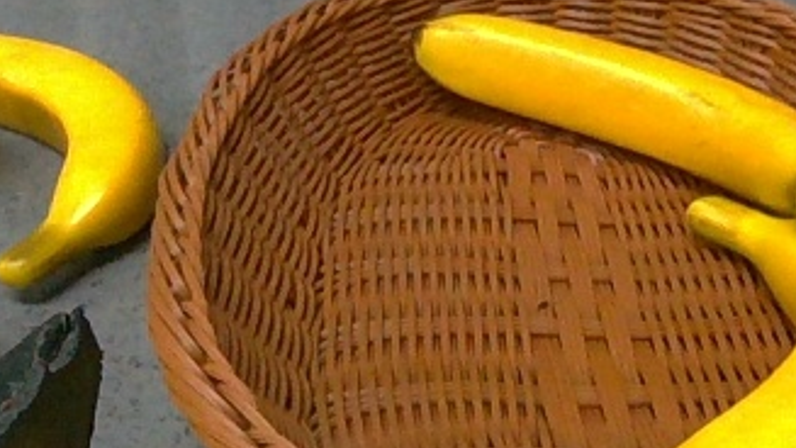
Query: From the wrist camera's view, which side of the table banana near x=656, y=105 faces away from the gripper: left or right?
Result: right
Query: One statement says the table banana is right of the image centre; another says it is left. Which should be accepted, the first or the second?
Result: the first
